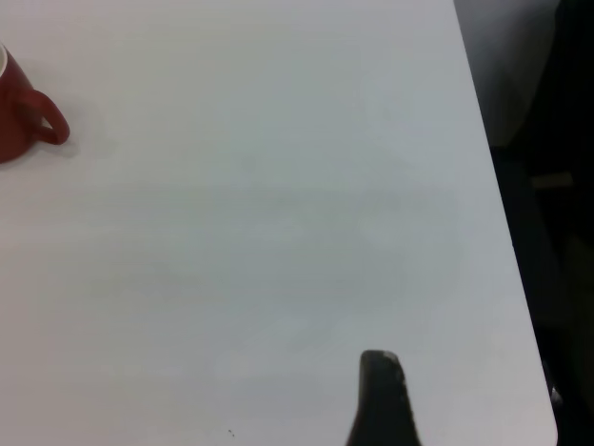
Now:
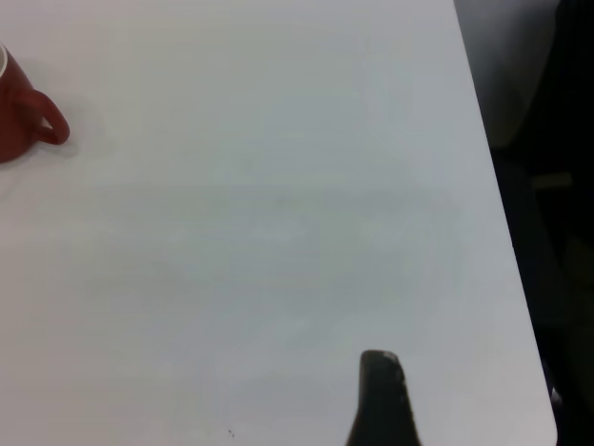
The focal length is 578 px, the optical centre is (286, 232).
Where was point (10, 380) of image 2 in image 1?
[10, 380]
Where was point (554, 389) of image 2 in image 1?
[554, 388]
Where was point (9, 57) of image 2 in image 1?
[10, 58]
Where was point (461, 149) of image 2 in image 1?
[460, 148]
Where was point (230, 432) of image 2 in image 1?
[230, 431]
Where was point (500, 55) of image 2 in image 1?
[500, 55]
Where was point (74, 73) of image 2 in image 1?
[74, 74]
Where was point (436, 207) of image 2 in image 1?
[436, 207]
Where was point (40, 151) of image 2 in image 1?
[40, 150]
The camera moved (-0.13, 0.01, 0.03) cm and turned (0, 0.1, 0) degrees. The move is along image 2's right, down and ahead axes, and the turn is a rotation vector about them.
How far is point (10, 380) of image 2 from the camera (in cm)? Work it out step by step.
Match in image 1: (10, 380)
Lens distortion: small
With the camera's turn undone = (10, 380) rotated by (0, -0.1, 0) degrees = (9, 380)
Shift in x = 9 - 10 = -1 px, too small to triangulate
Depth by eye: about 44.4 cm
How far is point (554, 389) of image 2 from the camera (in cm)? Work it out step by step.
Match in image 1: (554, 388)
Lens distortion: small
With the camera's turn undone = (554, 388) rotated by (0, -0.1, 0) degrees = (553, 388)
Shift in x = 553 - 554 = -1 px, too small to triangulate
Depth by eye: about 65.0 cm
